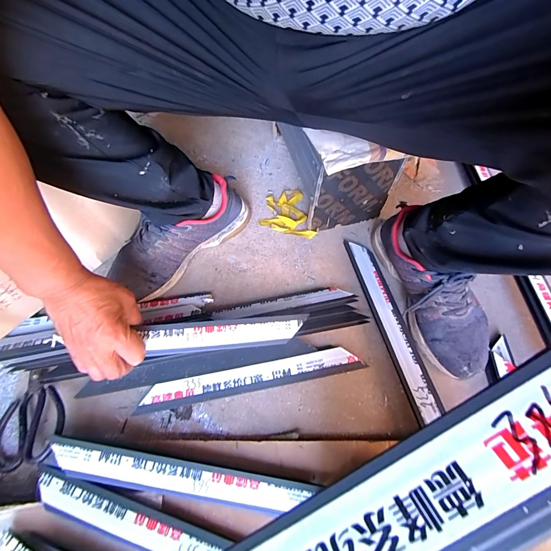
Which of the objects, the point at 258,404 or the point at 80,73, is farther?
the point at 258,404

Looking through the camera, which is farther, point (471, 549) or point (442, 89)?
point (442, 89)

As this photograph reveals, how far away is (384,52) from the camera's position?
0.838 ft

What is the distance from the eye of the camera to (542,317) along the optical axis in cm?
46.7

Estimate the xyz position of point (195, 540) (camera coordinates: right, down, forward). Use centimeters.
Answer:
(-9.6, 31.7, 38.2)

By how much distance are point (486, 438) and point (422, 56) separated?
0.268 meters

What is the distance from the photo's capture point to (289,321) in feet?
1.534

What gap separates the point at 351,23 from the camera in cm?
23.2

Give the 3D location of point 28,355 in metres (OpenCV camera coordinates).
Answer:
(-0.364, 0.118, 0.470)

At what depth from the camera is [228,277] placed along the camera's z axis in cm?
55.9

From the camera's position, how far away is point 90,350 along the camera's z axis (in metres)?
0.373

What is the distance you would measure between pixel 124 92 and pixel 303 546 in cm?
36.7

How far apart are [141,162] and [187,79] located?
0.433 feet

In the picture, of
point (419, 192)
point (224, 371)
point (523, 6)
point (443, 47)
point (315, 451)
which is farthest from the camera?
point (419, 192)

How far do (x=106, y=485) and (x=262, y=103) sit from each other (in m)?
0.496

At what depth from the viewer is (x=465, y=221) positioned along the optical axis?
0.370 m

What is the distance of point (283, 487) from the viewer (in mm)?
396

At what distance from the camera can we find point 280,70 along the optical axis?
0.938 ft

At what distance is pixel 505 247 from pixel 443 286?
0.105 m

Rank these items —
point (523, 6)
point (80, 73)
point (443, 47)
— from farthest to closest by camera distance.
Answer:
point (80, 73)
point (443, 47)
point (523, 6)

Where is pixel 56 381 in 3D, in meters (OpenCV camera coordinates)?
(-0.321, 0.155, 0.468)

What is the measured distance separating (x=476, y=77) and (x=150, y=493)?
0.548 metres
